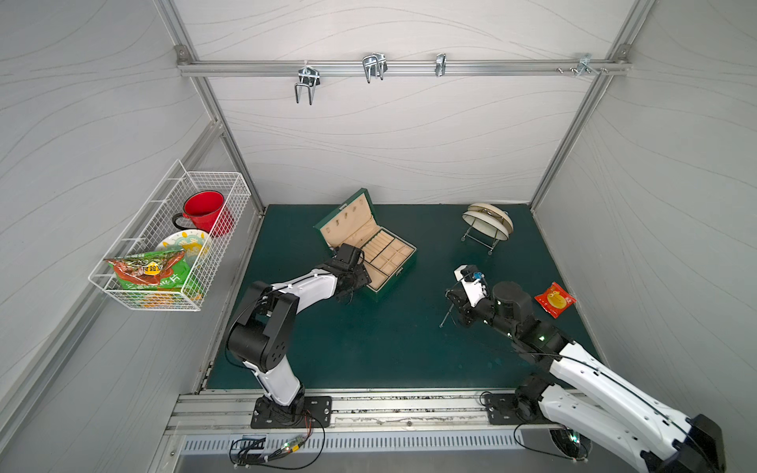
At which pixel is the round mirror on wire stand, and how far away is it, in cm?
(489, 225), 94.4 cm
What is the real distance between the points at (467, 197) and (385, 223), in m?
0.398
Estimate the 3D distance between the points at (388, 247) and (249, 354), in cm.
62.4
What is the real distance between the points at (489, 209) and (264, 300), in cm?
75.4
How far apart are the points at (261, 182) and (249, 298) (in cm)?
77.8
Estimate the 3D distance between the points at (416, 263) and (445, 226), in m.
0.180
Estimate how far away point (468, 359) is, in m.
0.843
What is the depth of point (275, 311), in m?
0.486
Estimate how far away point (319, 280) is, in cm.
63.5
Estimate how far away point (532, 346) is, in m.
0.554
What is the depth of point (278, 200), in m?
1.234
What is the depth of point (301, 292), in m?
0.552
